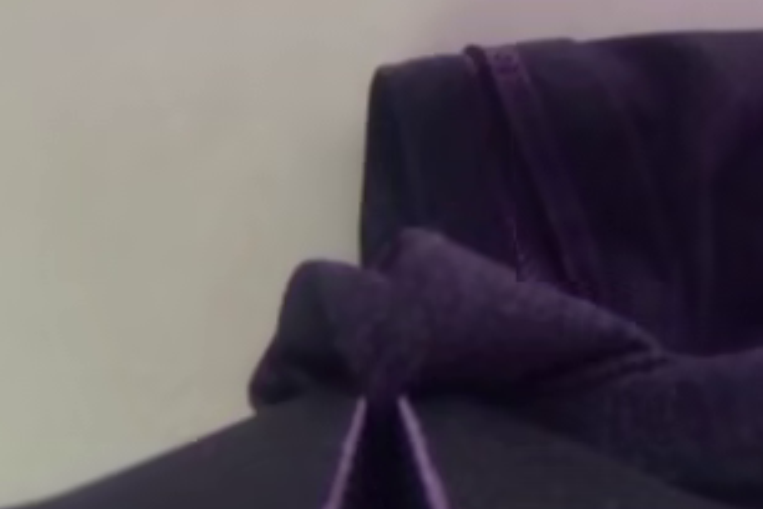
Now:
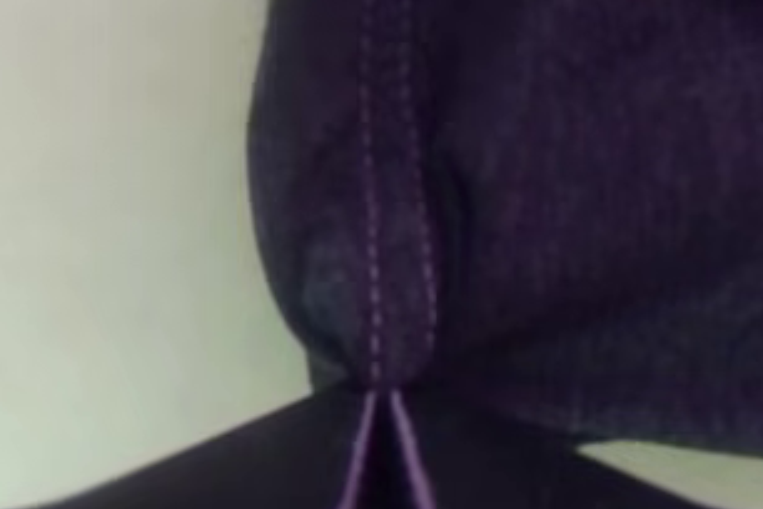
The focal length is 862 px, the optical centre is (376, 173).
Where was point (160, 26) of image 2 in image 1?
[120, 343]
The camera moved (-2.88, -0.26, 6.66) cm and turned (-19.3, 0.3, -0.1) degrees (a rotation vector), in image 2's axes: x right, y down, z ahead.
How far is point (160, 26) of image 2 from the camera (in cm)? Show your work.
Match in image 1: (120, 343)
Lens distortion: too large to triangulate
Depth by eye ≈ 14.7 cm
